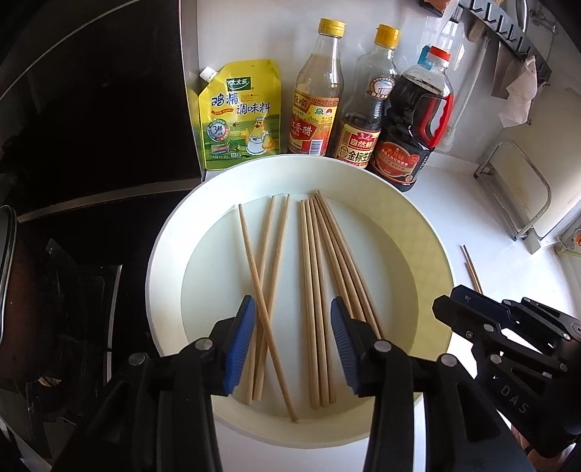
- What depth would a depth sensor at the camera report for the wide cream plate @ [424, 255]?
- 9.1 in
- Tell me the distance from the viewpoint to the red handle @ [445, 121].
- 9.8 in
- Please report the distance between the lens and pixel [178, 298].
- 8.0 in
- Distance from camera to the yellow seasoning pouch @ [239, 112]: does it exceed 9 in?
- Yes
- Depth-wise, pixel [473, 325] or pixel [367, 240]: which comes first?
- Pixel [473, 325]
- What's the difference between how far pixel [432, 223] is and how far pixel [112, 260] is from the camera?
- 3.6 in
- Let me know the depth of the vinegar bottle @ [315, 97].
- 10.0 in
